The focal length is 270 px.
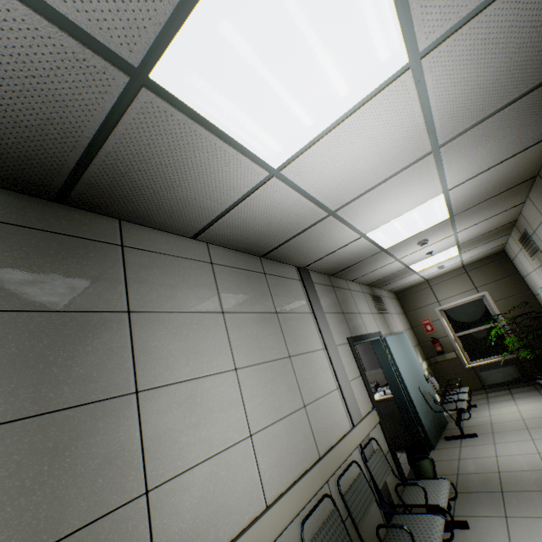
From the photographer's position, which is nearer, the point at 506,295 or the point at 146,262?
the point at 146,262

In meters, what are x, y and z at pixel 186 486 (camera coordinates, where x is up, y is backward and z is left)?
(-1.23, -1.54, 0.48)

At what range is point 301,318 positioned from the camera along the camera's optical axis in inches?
133

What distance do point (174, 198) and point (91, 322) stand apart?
3.13 feet

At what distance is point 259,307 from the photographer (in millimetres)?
2818

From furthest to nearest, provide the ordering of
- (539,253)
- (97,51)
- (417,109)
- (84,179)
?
(539,253) > (417,109) > (84,179) > (97,51)

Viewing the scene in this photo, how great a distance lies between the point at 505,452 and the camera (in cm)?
402

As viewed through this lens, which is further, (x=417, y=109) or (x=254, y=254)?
(x=254, y=254)

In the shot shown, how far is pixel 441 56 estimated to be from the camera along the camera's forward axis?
150cm

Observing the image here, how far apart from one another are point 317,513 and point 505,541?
6.25 ft

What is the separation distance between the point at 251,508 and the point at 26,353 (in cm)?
164

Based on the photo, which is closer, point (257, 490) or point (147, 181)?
point (147, 181)

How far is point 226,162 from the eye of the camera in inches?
68.9

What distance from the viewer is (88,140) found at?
136cm

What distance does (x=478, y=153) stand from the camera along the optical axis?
2.53m

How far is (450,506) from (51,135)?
5012mm

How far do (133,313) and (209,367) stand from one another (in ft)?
2.21

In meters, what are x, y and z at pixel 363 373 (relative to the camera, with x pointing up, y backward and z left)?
(-1.53, -4.06, -1.39)

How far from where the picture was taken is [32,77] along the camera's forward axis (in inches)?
42.1

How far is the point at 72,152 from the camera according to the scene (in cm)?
140

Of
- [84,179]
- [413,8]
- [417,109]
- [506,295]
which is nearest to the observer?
[413,8]

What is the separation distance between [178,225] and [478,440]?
19.5 ft

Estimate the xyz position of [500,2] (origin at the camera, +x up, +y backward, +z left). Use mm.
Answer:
(1308, -1322, -1118)
